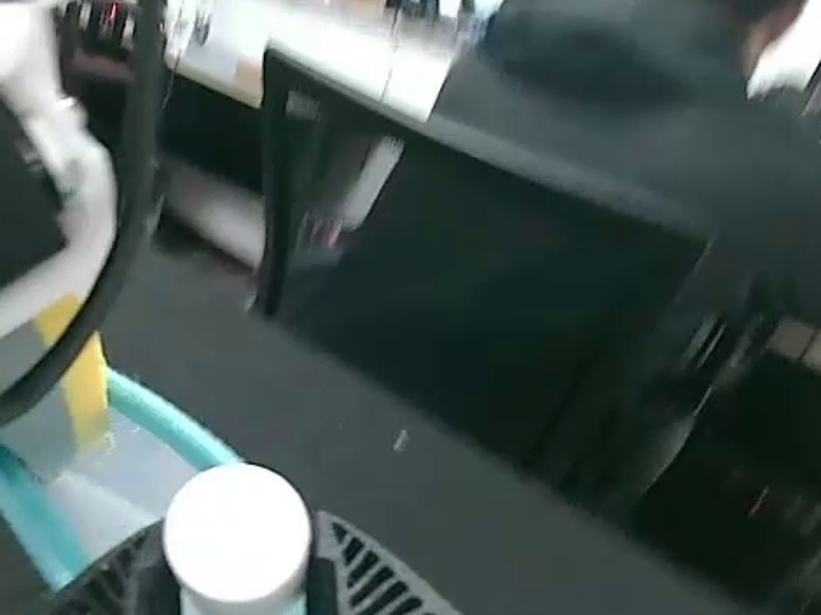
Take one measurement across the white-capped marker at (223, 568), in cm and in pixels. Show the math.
Physical size ≈ 2.0 cm
Edges: (170, 568), (306, 568)
Size in the image = 306 - 170 = 136 px
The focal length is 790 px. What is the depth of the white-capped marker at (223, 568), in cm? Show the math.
Distance from the camera = focal length · physical size / size in the image = 790 · 2.0 / 136 = 11.6 cm
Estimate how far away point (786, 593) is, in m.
1.228
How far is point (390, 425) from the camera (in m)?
0.442
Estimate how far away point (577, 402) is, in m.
0.721
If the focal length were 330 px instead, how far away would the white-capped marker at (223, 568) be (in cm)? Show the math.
Distance from the camera = focal length · physical size / size in the image = 330 · 2.0 / 136 = 4.9 cm
